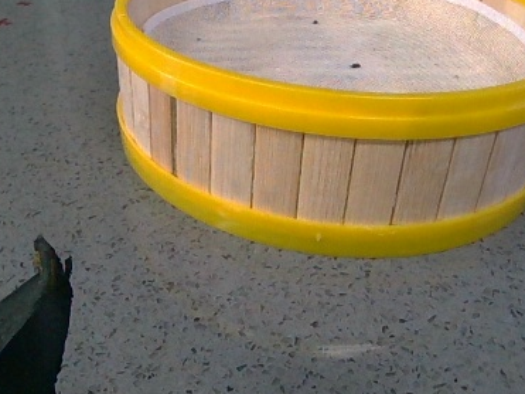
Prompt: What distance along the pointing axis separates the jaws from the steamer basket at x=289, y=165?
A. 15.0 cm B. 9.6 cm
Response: B.

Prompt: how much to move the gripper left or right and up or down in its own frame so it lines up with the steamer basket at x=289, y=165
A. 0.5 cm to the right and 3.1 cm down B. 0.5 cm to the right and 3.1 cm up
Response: A.

